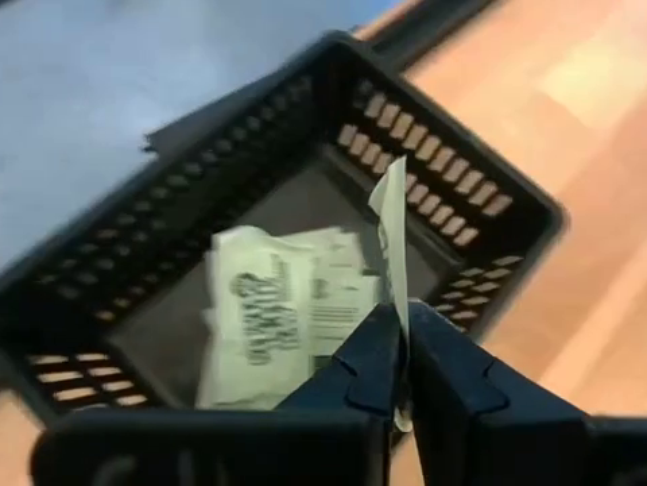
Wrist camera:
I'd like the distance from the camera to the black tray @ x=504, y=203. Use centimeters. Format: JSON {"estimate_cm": 16.0}
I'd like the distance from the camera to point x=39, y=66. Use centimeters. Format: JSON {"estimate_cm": 122.3}
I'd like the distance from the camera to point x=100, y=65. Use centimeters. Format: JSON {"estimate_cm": 124.2}
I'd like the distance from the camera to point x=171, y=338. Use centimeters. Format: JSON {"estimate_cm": 17.2}
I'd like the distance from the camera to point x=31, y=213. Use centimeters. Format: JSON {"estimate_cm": 105.8}
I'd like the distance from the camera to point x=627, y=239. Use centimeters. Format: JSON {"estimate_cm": 20.8}
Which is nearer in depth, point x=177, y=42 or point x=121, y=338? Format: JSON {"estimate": "point x=121, y=338"}
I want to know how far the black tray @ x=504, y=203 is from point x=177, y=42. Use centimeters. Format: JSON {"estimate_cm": 136.0}
